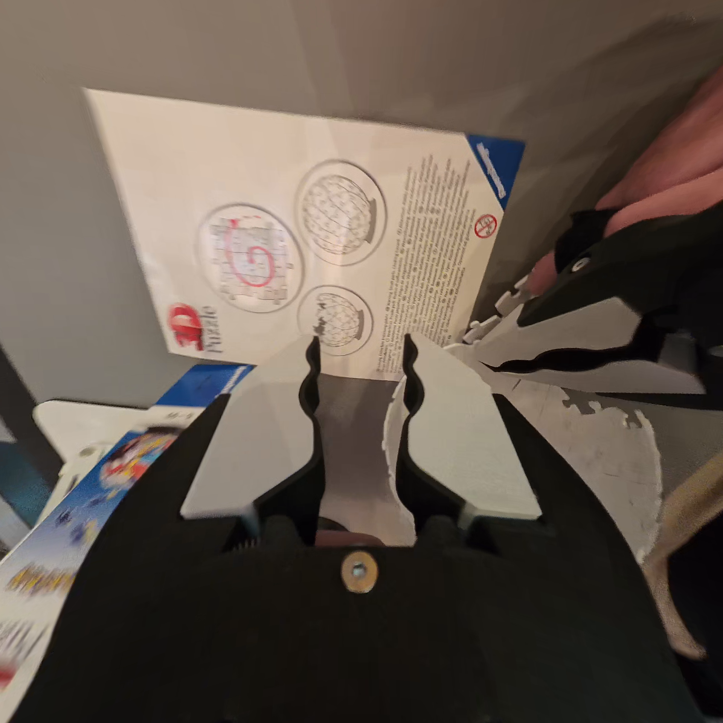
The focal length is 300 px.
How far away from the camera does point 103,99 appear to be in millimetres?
146

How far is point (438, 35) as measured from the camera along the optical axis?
0.415 feet

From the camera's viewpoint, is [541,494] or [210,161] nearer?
[541,494]

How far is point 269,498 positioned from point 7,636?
0.376 ft

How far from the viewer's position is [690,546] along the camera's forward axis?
0.32 m

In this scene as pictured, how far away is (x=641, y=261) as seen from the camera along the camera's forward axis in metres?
0.09

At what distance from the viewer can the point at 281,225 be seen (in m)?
0.17

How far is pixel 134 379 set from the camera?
0.24 meters

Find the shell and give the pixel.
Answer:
(586,450)

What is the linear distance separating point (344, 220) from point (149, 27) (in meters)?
0.11

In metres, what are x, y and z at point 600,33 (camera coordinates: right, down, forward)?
(0.097, -0.133, 0.123)

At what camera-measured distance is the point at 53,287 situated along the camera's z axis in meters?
0.20

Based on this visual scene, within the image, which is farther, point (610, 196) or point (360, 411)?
point (360, 411)

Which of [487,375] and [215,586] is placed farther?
[487,375]

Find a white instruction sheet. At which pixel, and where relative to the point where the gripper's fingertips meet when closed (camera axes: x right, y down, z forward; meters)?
[313, 234], offset (-0.028, -0.062, 0.031)

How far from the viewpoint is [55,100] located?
147 millimetres

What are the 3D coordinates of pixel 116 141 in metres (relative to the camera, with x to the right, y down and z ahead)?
(-0.125, -0.113, 0.155)

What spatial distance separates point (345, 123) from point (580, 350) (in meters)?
0.16

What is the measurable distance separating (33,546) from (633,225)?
24.3 cm
